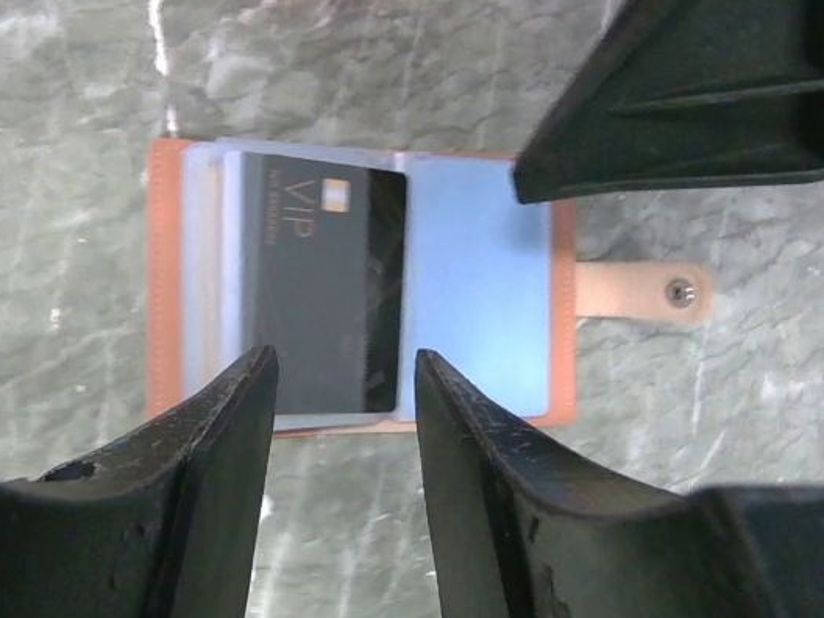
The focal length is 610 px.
The dark card seen at (320, 283) sits 20.7 cm from the camera.
Taken left-right from the claw, the dark card seen at (320, 283) is located 1.2 cm to the left.
The approach depth from the fingertips to the card holder seen at (164, 298) is about 5.2 cm.
